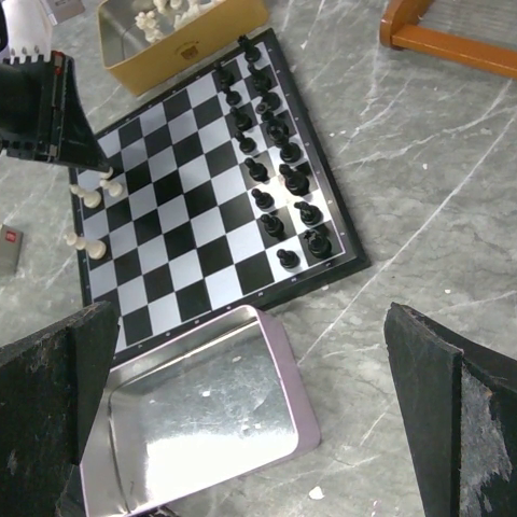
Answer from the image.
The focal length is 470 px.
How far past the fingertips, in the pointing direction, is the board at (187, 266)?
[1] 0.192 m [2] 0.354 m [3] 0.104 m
[1] 0.192 m

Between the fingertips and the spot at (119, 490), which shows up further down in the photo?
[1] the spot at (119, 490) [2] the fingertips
[1] the spot at (119, 490)

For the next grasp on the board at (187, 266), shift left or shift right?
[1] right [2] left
[2] left

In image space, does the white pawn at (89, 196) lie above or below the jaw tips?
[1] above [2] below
[1] above

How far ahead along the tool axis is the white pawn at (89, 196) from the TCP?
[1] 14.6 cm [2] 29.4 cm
[2] 29.4 cm

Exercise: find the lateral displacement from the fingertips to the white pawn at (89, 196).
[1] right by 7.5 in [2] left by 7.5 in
[2] left by 7.5 in

